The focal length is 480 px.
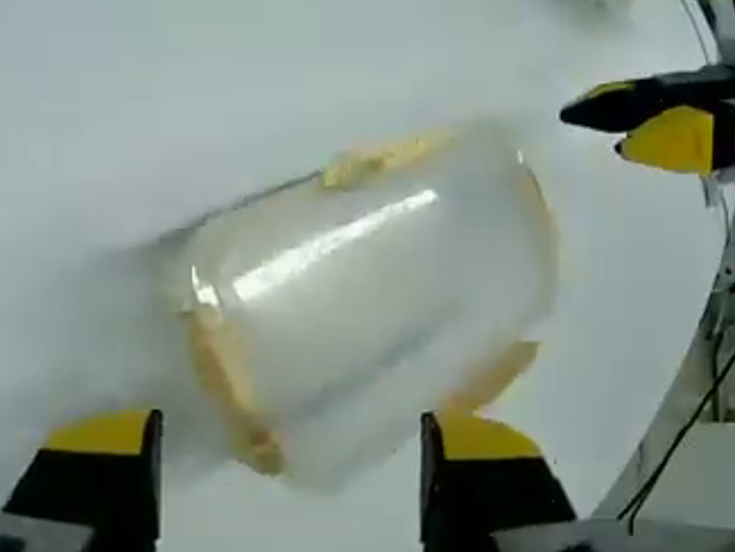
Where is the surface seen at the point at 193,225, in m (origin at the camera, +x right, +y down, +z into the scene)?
(-0.081, -0.023, 0.212)

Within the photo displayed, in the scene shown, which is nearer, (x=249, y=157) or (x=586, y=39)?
(x=249, y=157)

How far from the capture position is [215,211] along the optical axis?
8.61 inches

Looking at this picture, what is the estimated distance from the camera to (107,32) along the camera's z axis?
191 mm

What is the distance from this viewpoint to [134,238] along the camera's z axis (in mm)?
196

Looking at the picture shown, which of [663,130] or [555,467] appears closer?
[663,130]

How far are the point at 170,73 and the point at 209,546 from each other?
24.1 cm

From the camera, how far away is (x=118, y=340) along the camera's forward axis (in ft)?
0.619

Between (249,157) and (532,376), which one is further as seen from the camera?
(532,376)

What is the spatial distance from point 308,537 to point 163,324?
0.139 metres

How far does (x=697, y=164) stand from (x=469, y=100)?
0.189 meters

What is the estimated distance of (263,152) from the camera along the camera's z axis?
0.770ft

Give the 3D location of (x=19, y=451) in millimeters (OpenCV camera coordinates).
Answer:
(-145, 85, 158)

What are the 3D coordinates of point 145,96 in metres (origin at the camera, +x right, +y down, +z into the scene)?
(-0.107, -0.085, 0.202)

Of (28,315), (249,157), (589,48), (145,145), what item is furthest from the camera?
(589,48)

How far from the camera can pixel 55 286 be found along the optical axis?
175 millimetres

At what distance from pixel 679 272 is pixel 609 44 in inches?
11.85

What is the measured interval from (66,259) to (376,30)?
234mm

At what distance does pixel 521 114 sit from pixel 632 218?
198mm

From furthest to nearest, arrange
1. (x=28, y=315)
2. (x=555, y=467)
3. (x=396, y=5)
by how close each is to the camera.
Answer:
(x=555, y=467), (x=396, y=5), (x=28, y=315)

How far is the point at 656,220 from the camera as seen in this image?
1.622 feet

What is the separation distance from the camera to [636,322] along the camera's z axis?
0.438 meters

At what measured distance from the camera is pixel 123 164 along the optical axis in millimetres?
195
